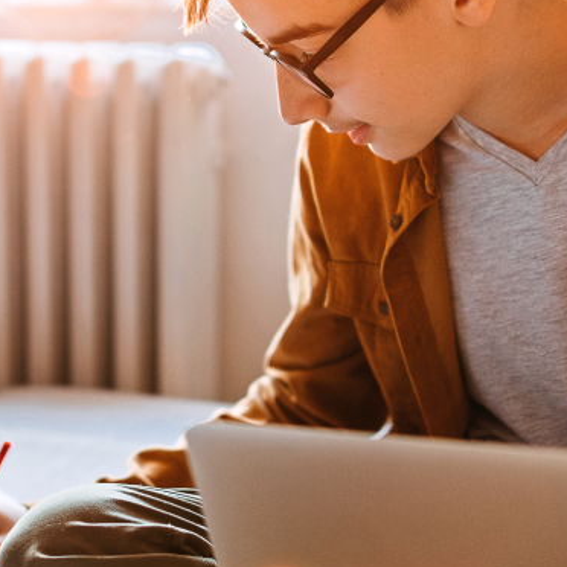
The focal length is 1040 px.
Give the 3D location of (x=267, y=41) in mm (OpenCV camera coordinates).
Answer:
(-13, -197, 851)

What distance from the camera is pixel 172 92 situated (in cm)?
164

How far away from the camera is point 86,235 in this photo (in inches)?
66.0

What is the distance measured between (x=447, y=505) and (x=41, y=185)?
4.23 ft

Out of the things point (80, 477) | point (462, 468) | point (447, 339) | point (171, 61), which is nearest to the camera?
point (462, 468)

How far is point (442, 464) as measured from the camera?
0.49 meters

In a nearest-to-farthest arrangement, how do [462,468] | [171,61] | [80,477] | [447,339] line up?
[462,468], [447,339], [80,477], [171,61]

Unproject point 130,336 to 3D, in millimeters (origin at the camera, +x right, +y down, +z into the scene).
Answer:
(-245, 85, 1702)

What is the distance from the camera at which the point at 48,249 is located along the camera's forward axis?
5.56 ft

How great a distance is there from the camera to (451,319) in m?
1.00

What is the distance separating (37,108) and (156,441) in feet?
1.89

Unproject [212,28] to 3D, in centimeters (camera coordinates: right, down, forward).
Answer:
(-12, -44, 180)

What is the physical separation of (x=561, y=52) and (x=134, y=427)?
0.83 meters

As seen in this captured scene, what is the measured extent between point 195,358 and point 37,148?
42 cm

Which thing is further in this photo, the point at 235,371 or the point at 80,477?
the point at 235,371

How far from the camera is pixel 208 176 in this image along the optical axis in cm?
170

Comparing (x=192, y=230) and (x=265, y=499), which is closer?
(x=265, y=499)

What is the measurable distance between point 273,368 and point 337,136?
248mm

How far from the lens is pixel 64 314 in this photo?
1.78 meters

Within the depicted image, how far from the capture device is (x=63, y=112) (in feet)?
5.57

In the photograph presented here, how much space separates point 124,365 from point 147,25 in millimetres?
602

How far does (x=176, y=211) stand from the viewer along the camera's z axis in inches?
65.7
